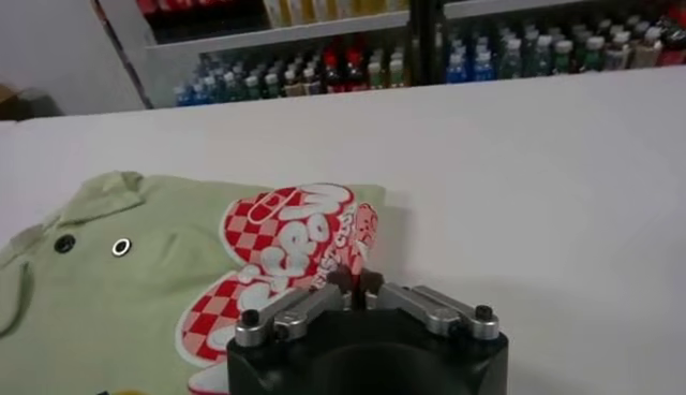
Locate the fabric and estimate the distance from the camera (mm). 139,279, 261 mm
